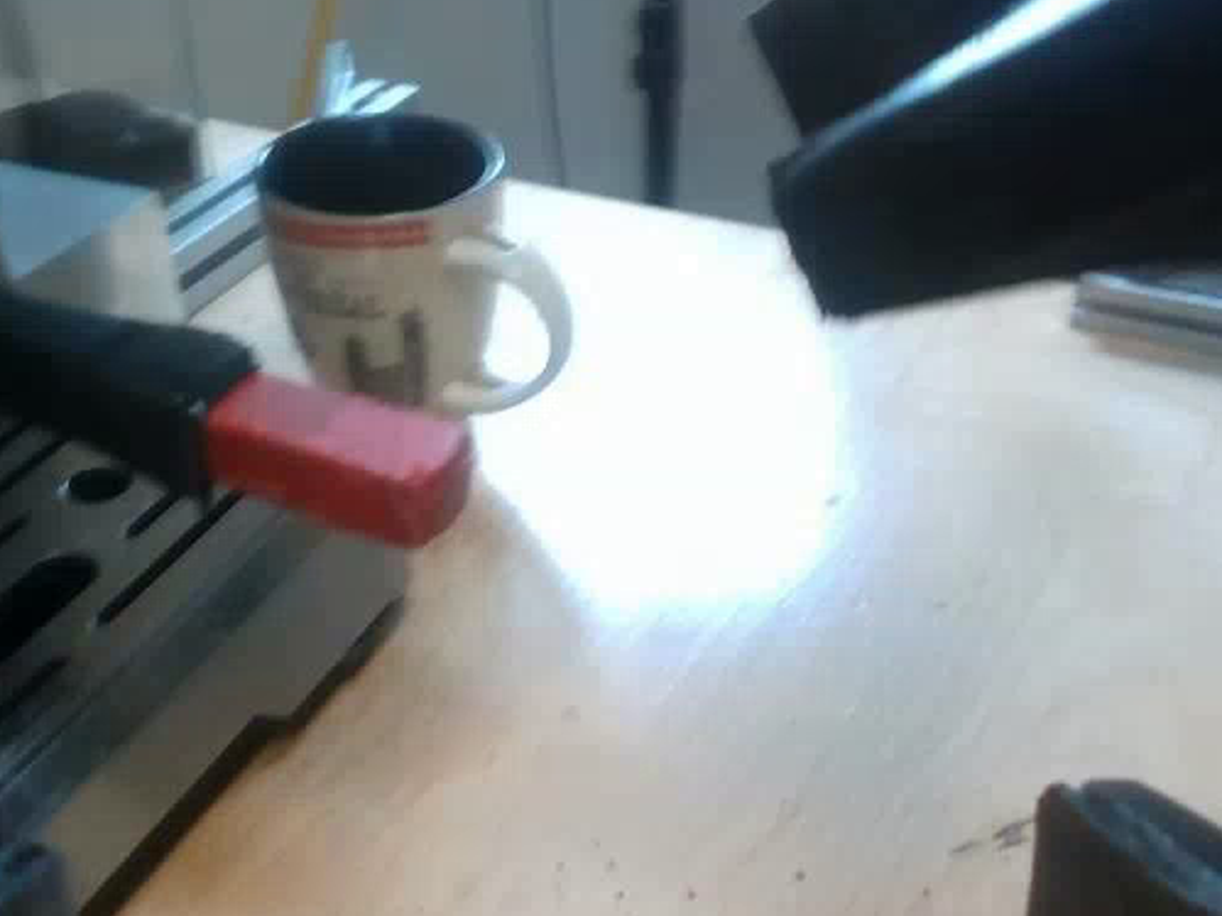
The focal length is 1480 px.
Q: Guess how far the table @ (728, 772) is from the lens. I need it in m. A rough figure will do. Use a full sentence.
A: The z-distance from the camera to the table @ (728, 772) is 0.40 meters.
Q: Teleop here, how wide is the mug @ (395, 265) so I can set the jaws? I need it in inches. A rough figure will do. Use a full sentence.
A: Edge to edge, the mug @ (395, 265) spans 3 inches.
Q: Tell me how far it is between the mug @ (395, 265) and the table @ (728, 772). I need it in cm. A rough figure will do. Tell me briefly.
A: Straight-line distance, the mug @ (395, 265) to the table @ (728, 772): 19 centimeters.
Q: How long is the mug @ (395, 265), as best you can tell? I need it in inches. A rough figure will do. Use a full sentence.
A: The estimated length of the mug @ (395, 265) is 4 inches.
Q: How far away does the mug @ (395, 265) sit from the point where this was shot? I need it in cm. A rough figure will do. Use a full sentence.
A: The camera sees the mug @ (395, 265) at a depth of 46 centimeters.
